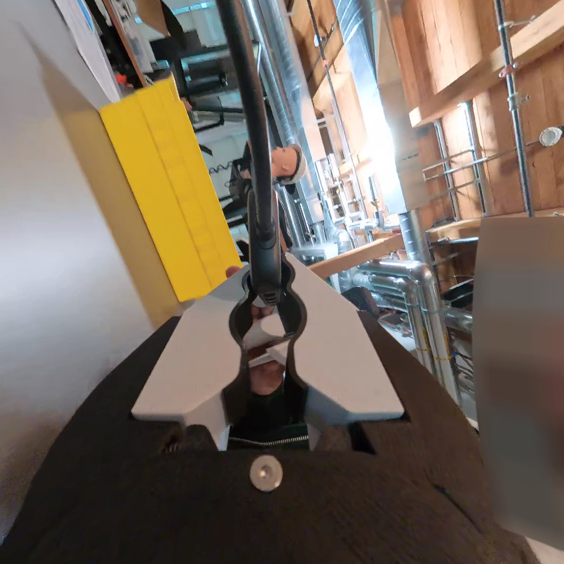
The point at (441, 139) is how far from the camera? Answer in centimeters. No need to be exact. 303 cm
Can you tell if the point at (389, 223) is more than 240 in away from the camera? no
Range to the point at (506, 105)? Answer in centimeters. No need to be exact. 242 cm
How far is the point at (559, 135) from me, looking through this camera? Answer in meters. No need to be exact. 1.98 m
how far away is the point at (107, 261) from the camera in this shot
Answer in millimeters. 199 mm
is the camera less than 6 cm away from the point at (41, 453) no
